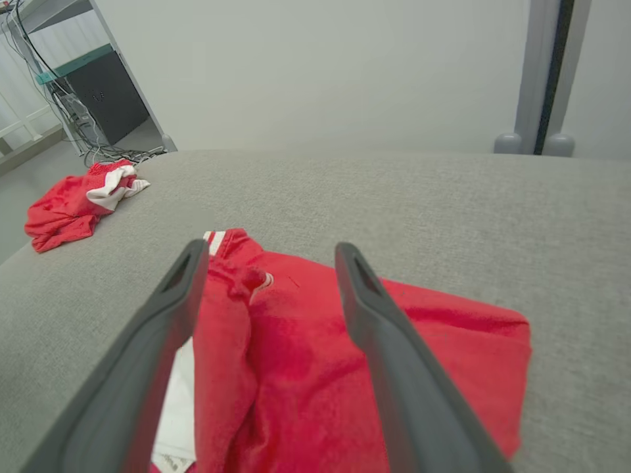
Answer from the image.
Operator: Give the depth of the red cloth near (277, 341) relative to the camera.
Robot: ~17.3cm
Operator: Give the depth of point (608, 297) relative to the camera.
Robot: ~19.2cm
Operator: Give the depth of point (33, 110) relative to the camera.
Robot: ~243.0cm
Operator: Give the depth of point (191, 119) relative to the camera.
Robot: ~92.7cm
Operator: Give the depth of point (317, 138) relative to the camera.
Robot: ~76.3cm
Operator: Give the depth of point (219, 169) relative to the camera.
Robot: ~44.9cm
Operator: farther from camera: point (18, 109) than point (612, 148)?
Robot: Yes
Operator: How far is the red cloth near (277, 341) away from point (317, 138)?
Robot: ~65.8cm
